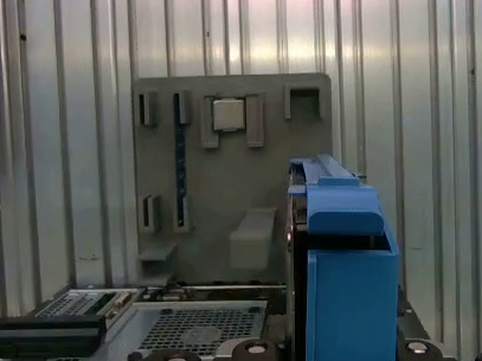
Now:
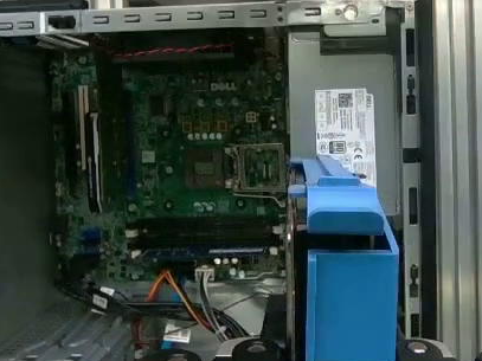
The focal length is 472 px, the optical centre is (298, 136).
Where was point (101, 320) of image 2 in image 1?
out of view
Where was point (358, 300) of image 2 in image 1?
moved
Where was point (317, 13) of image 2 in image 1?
out of view
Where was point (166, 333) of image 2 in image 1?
out of view
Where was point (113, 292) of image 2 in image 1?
out of view
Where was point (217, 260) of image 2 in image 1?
out of view
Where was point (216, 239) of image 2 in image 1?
out of view
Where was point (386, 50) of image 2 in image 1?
out of view
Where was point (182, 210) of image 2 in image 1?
out of view
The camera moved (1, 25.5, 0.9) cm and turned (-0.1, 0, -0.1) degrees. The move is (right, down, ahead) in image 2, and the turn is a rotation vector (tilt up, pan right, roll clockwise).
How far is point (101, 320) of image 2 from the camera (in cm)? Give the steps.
Match in image 1: out of view, so can't triangulate
Depth ≈ 43.9 cm
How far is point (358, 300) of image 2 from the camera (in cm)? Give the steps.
Match in image 1: it moved, so can't triangulate
Depth ≈ 10.8 cm
